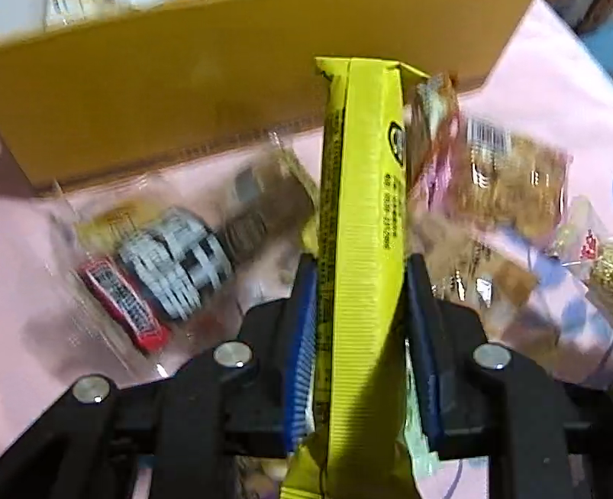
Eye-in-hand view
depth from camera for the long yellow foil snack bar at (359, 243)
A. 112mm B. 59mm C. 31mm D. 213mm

A

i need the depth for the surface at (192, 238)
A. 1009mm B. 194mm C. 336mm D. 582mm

B

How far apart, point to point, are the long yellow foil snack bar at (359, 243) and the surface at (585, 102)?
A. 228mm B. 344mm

B

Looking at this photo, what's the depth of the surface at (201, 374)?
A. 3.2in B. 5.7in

A

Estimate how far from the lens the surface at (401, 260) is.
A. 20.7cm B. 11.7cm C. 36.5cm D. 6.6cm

B

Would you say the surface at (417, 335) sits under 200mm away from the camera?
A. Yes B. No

A

